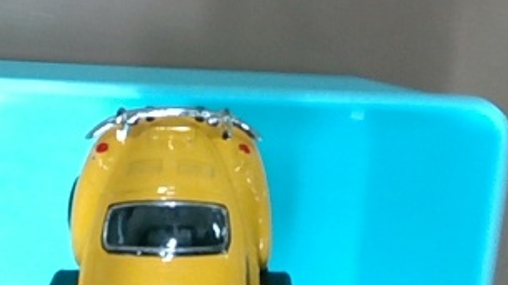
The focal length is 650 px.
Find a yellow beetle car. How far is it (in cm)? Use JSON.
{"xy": [170, 194], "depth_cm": 14.1}
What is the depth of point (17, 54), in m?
0.281
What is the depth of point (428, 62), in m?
0.304
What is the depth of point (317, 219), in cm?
29.9
